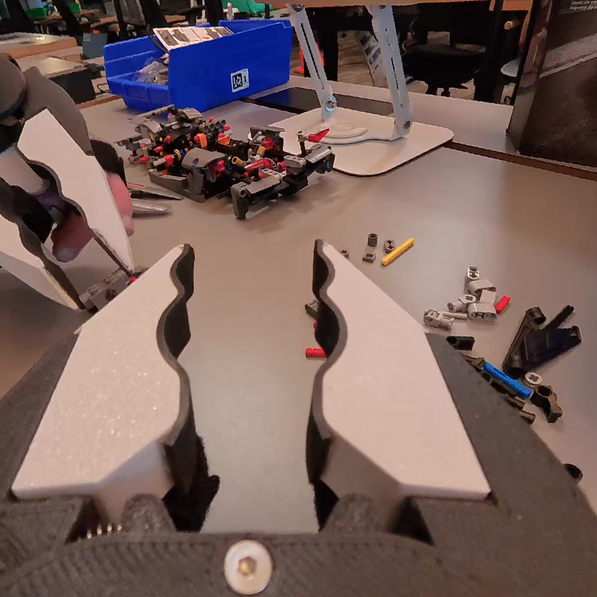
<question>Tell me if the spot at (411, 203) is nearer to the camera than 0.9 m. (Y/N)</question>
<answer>Y</answer>
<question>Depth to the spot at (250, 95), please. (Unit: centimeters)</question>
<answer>The distance between the lens and the spot at (250, 95) is 73.1 cm.</answer>
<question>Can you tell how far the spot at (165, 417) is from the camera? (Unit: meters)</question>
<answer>The camera is separated from the spot at (165, 417) by 0.071 m.</answer>
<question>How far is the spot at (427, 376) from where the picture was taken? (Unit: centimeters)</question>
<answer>The spot at (427, 376) is at a depth of 8.5 cm.</answer>
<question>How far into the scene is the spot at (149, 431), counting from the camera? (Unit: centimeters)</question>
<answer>The camera is separated from the spot at (149, 431) by 6.8 cm.</answer>
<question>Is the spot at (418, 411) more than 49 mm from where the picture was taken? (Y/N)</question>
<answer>Y</answer>
